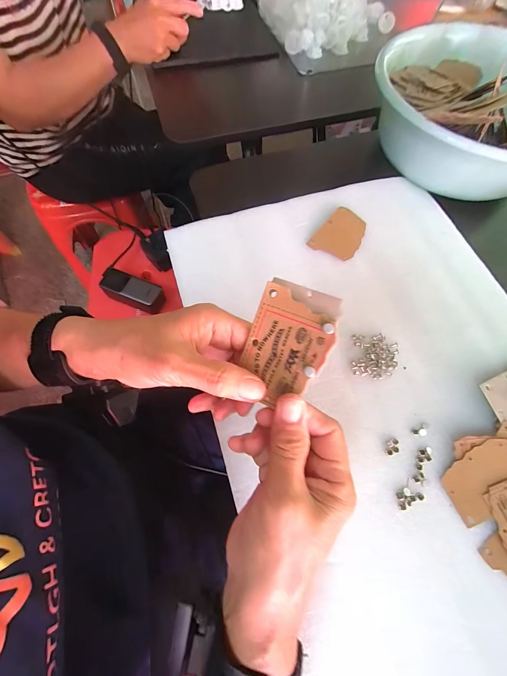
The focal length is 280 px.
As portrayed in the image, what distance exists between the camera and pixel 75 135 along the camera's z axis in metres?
0.66

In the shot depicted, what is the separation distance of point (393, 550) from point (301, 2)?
3.018ft

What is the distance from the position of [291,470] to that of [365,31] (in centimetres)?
87.1

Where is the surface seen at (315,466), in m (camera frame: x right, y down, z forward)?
(0.041, 0.084, 0.182)

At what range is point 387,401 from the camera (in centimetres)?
28.3

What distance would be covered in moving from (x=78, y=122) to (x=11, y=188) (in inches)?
48.53

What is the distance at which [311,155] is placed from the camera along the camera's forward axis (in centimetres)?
45.1

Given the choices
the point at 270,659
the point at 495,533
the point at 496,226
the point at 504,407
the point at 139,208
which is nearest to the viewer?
the point at 270,659

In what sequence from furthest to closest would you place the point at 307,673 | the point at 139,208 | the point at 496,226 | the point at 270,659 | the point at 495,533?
the point at 139,208 > the point at 496,226 > the point at 495,533 > the point at 307,673 > the point at 270,659

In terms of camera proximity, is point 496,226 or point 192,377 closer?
point 192,377

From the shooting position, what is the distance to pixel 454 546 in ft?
0.78

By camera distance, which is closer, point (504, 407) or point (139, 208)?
point (504, 407)

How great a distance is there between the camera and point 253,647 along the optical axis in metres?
0.15

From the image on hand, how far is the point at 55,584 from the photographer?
0.580ft

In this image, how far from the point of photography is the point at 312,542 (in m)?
0.15

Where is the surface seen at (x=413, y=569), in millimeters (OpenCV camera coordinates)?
(134, 194, 233)

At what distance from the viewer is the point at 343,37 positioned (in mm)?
567

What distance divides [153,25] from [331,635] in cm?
84.7

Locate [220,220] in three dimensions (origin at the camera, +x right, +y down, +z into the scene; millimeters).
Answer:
(-43, -153, 363)

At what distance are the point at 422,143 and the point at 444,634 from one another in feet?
1.58

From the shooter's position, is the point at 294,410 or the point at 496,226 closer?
the point at 294,410

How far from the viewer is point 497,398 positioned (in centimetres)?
27.0

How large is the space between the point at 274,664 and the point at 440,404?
0.25 metres
